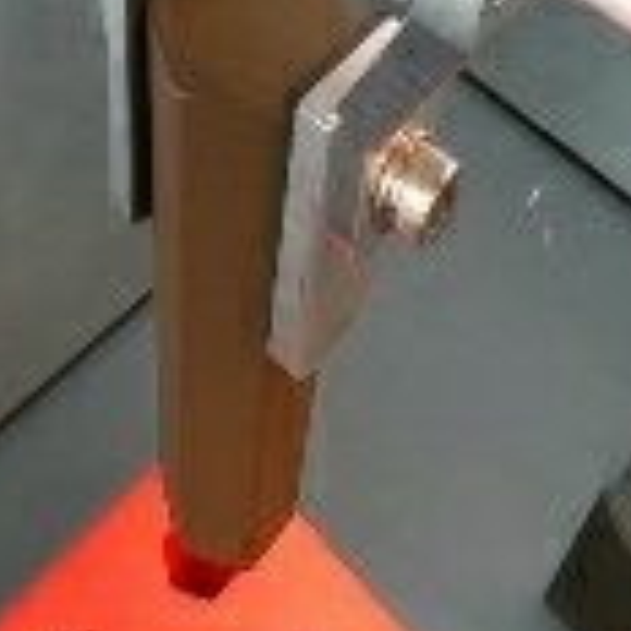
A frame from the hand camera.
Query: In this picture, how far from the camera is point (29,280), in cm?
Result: Around 45.0 cm.
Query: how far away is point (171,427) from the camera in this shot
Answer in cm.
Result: Around 17.2 cm.
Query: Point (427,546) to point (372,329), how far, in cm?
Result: Around 11.1 cm.
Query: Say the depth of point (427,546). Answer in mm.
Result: Around 445 mm.
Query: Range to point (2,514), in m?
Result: Around 0.418 m.
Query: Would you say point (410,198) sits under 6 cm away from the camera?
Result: No.
